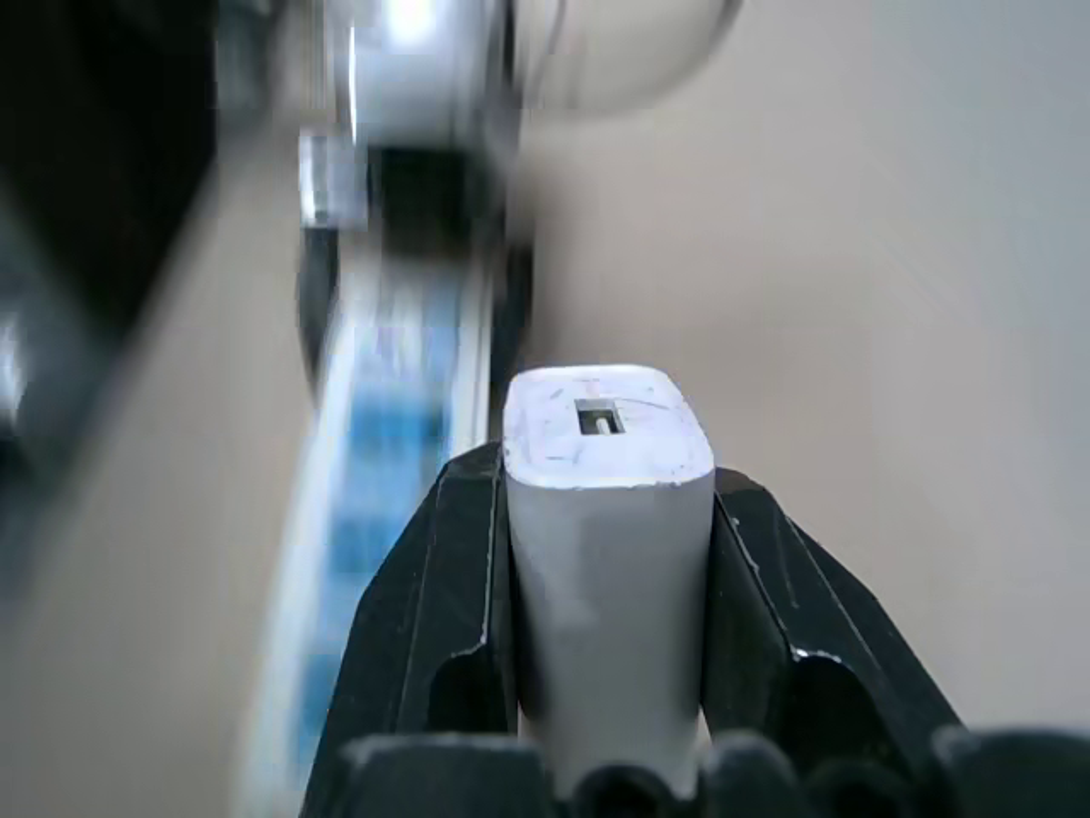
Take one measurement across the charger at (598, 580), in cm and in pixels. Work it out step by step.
Actual span ≈ 2.0 cm
Edge pixels: (518, 581), (704, 579)
Span in the image = √((704 - 518)² + (581 - 579)²) = 186 px
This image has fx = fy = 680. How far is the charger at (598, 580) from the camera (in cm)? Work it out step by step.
Depth = focal length × actual span / span in the image = 680 × 2.0 / 186 = 7.3 cm
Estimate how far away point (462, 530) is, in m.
0.07
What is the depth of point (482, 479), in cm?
8.1
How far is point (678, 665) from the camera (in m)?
0.07
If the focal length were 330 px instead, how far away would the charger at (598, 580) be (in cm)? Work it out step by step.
Depth = focal length × actual span / span in the image = 330 × 2.0 / 186 = 3.5 cm
